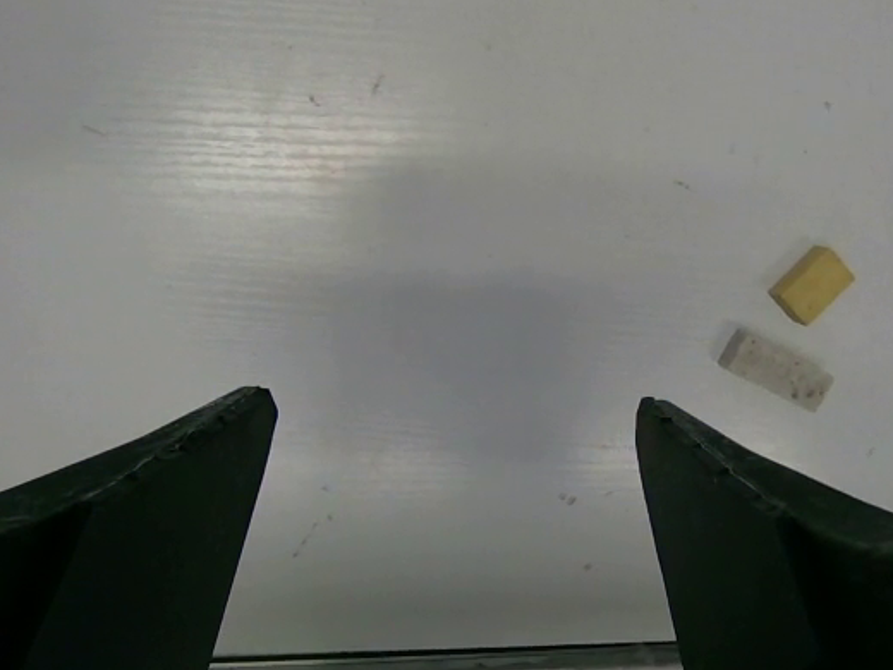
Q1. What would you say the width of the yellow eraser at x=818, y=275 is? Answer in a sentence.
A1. A grasp on the yellow eraser at x=818, y=275 requires a jaw opening of about 2.4 cm.

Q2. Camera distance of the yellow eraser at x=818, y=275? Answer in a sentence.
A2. The camera's distance to the yellow eraser at x=818, y=275 comes out to 31.5 cm.

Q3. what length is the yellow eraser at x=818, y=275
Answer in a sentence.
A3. Based on the photo, the length of the yellow eraser at x=818, y=275 is estimated at 3.5 cm.

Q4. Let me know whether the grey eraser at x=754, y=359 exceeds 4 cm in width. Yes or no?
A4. no

